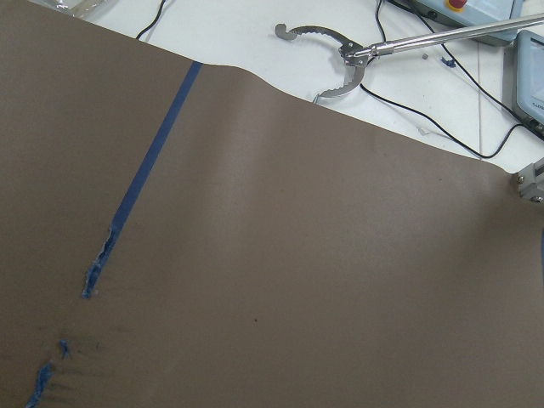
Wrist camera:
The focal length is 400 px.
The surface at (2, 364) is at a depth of 25.9 cm.
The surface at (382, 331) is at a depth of 32.8 cm.
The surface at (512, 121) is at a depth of 64.4 cm.
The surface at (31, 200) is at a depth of 31.1 cm.
